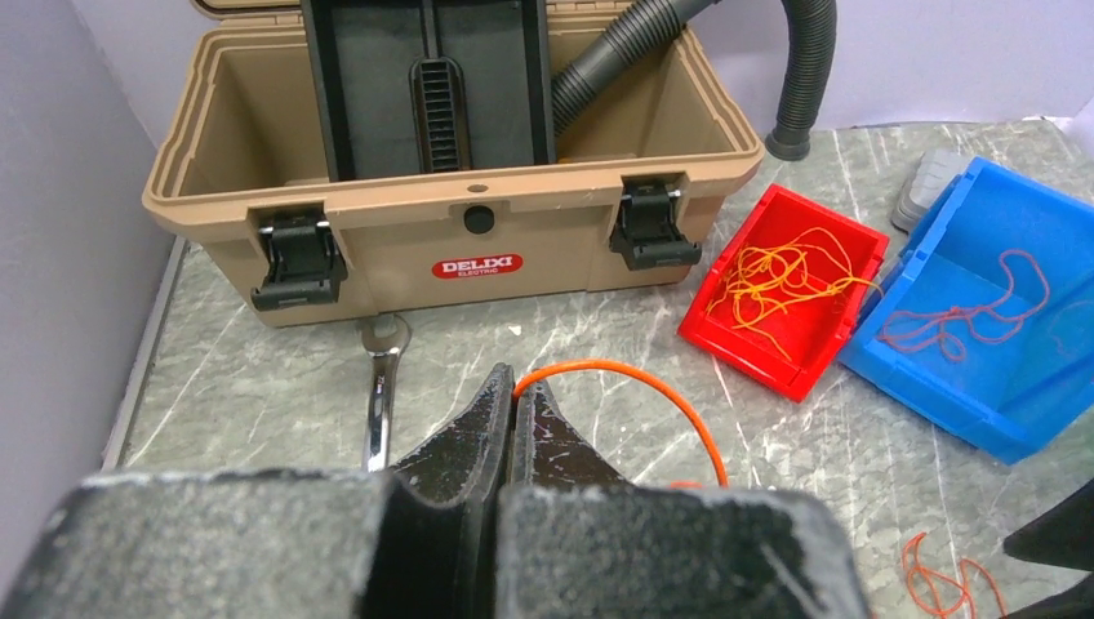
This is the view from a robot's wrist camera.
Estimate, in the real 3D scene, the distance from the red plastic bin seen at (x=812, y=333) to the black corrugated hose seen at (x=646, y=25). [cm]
32.7

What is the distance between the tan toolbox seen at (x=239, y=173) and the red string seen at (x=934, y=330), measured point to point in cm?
67.0

